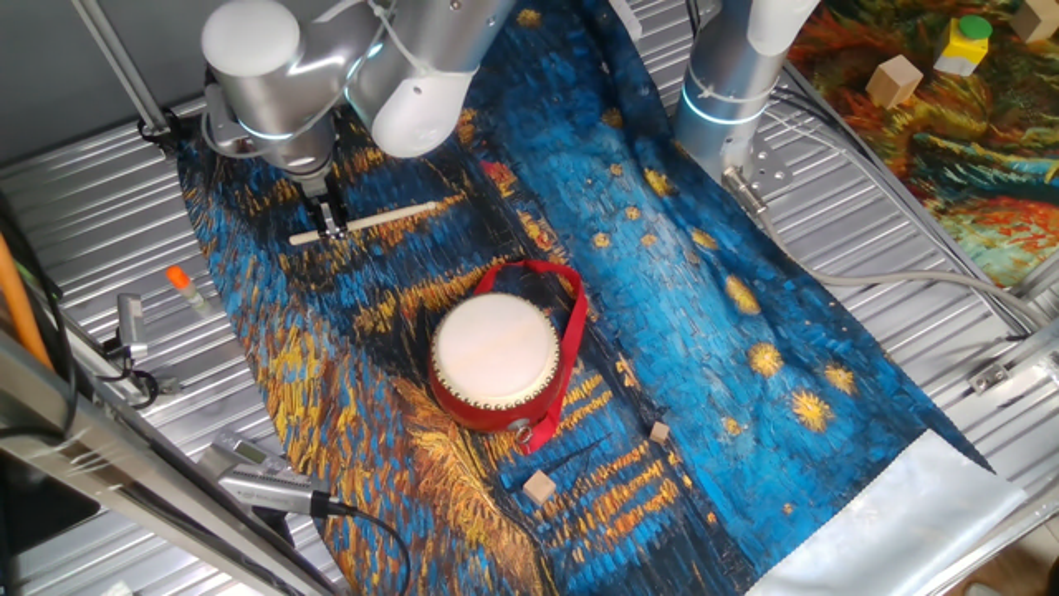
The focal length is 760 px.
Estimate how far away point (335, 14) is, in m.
0.784
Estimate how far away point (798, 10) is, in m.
0.915
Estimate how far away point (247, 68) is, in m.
0.744
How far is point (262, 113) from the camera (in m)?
0.811
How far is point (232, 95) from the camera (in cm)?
79.4
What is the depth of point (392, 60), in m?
0.749
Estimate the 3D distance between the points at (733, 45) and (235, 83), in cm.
60.0
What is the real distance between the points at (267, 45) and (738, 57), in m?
0.580
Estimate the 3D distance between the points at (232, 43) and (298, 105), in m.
0.113
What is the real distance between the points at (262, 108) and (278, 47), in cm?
8.5
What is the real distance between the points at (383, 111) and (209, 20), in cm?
17.9
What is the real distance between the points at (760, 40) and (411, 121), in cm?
46.2
